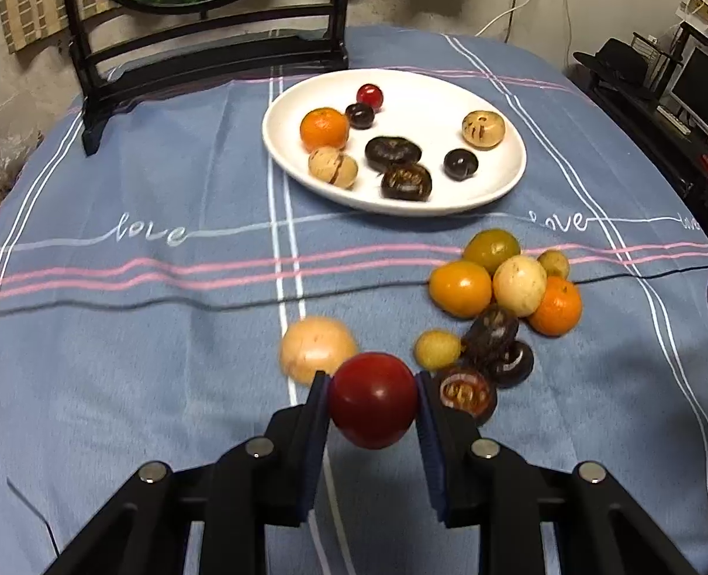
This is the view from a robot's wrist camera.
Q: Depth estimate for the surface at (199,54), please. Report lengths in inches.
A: 14.3 in
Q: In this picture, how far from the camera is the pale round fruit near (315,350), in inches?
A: 7.7 in
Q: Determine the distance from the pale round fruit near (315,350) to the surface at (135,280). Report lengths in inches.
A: 6.0 in
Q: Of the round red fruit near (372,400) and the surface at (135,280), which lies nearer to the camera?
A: The round red fruit near (372,400)
